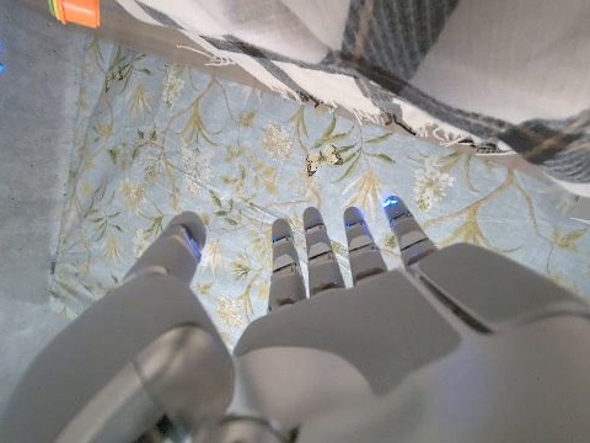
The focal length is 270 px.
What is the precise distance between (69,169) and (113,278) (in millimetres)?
369

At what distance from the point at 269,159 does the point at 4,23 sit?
0.738 m

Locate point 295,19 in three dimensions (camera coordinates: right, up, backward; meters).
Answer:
(0.000, 0.093, -0.140)

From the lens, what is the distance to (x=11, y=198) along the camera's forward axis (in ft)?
2.708

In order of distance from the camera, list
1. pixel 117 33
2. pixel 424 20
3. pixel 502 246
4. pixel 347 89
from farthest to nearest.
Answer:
pixel 117 33
pixel 502 246
pixel 347 89
pixel 424 20

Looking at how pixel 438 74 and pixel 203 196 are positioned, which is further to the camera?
pixel 203 196

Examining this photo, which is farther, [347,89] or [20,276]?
[20,276]

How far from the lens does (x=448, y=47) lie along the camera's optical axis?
11.1 cm

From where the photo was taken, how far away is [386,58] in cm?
13.5

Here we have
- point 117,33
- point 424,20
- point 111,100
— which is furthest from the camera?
point 111,100

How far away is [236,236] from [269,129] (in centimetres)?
25.9

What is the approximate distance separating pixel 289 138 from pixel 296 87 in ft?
0.564

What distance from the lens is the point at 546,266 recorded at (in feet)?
1.640

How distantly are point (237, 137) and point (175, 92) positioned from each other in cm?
22.2

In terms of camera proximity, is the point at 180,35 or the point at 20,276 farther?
the point at 20,276

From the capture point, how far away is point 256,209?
2.234ft

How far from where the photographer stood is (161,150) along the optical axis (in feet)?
2.513

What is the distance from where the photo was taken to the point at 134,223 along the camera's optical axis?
82.3cm

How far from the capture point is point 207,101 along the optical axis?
0.704 m

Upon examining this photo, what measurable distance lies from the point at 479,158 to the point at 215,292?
0.673 metres

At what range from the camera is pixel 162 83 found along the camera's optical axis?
747 mm

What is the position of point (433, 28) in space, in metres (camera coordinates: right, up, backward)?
(0.053, 0.068, -0.108)

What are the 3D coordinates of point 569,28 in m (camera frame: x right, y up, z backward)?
(0.088, 0.057, -0.089)
